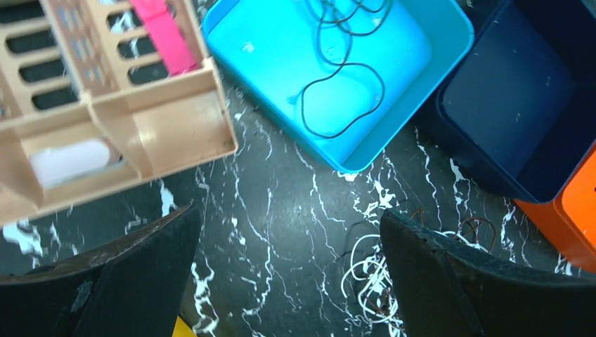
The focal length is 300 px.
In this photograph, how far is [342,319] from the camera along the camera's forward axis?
1.157 feet

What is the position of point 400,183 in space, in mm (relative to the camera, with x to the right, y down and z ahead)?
(124, 14, 346)

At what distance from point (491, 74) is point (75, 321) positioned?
0.426m

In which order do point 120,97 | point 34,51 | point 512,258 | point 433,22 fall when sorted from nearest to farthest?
1. point 120,97
2. point 34,51
3. point 433,22
4. point 512,258

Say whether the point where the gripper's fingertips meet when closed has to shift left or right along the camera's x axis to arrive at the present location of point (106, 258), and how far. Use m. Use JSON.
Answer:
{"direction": "left", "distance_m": 0.047}

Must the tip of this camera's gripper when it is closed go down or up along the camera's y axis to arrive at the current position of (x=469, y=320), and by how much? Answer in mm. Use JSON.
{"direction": "down", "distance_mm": 19}

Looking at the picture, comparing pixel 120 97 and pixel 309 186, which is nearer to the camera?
pixel 120 97

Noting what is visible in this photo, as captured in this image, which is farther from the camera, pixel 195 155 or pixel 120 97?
pixel 195 155

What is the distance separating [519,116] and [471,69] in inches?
3.59

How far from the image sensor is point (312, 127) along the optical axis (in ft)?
1.023

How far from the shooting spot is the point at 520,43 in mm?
354

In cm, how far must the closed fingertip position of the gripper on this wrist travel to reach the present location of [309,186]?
17.4

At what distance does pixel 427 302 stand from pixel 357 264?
241 millimetres

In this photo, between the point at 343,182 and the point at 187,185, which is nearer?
the point at 187,185

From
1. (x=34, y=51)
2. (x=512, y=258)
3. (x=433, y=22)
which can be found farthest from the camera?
(x=512, y=258)

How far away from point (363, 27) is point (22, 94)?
31.6cm

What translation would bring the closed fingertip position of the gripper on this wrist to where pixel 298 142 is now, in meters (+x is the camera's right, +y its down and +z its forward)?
(0.008, -0.047, 0.151)

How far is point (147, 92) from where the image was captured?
0.210 meters

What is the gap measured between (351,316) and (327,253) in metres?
0.086

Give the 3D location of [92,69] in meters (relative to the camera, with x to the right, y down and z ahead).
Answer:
(-0.144, -0.073, 0.216)

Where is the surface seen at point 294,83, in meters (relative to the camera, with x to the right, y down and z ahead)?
(0.002, -0.087, 0.303)

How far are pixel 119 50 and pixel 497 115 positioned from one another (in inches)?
16.21

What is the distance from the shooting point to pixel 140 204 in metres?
0.288

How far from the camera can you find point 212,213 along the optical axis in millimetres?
304

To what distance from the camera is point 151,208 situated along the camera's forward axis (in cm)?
29.1

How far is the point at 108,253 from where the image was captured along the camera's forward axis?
0.083 m

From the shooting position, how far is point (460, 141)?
305mm
